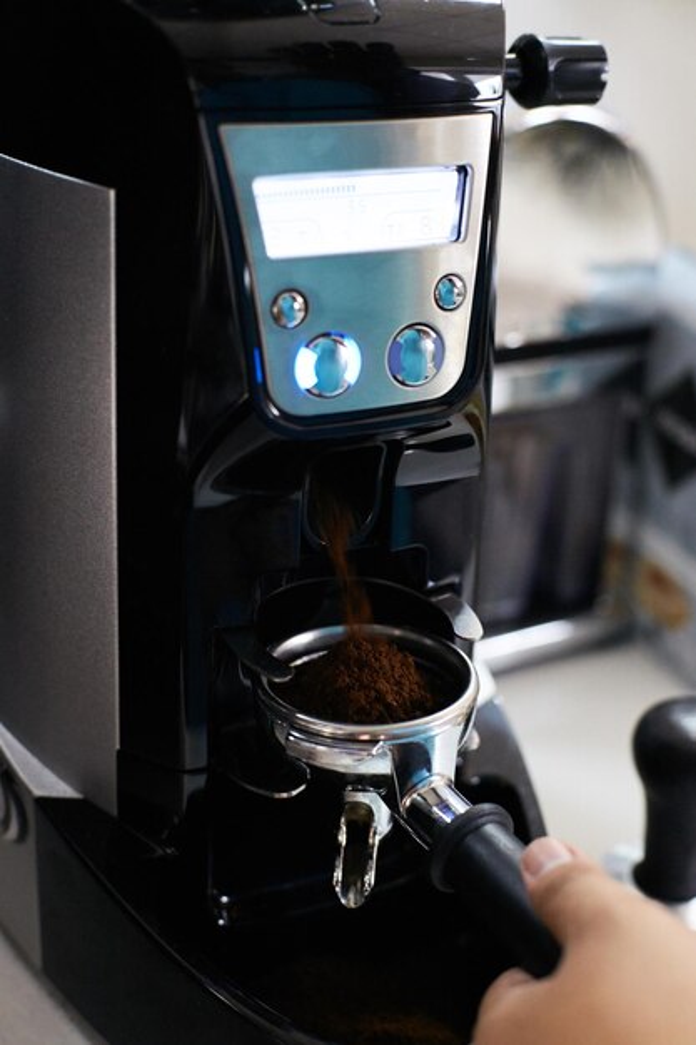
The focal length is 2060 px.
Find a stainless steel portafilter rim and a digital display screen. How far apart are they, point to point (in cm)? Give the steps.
Stainless steel portafilter rim: pixel (376, 732), depth ~ 66.2 cm
Digital display screen: pixel (359, 211), depth ~ 66.9 cm
Difference across the image ~ 16.9 cm
Depth difference = 66.9 - 66.2 = 0.7 cm
Total distance = sqrt(difference across the image**2 + depth difference**2) = sqrt(16.9**2 + 0.7**2) = 16.9 cm
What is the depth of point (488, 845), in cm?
64.1
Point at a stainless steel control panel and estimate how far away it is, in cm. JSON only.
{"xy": [361, 257], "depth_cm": 67.3}
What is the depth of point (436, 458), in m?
0.72
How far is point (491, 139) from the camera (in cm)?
69.5
